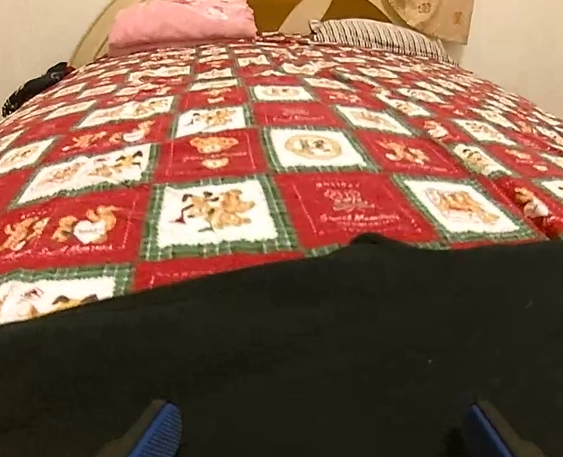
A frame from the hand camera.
sensor-to-striped pillow distance: 1.358 m
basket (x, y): Not in this picture
camera distance the bed @ [272, 162] minus pixel [475, 263]: 0.133 m
folded pink cloth position in the image: [179, 20]
